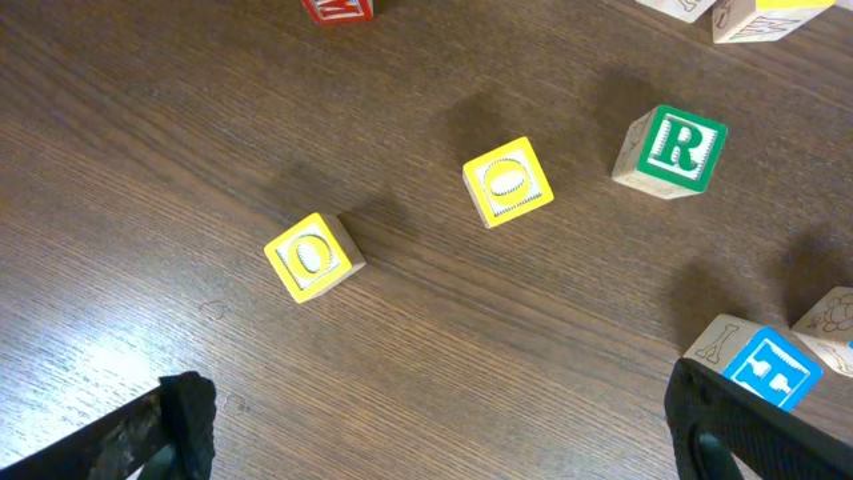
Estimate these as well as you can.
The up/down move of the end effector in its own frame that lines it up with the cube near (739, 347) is 1.8 inches down.
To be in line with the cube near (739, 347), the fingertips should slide 5.2 inches right.
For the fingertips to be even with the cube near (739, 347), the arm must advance 2.8 inches.
